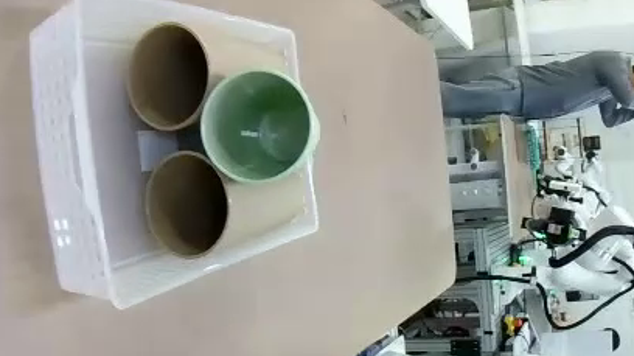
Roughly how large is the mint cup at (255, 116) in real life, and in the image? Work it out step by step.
Real size ≈ 8.6 cm
Endpoints: (244, 71), (271, 180)
Size in the image = √((271 − 244)² + (180 − 71)²) = 112 px
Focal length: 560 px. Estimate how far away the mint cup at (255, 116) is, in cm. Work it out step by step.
Distance from the camera = focal length × real size / size in the image = 560 × 8.6 / 112 = 43.0 cm
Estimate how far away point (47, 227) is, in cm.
34.9
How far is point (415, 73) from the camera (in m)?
1.12
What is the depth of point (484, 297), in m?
2.84
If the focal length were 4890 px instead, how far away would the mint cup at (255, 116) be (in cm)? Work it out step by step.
Distance from the camera = focal length × real size / size in the image = 4890 × 8.6 / 112 = 375.5 cm
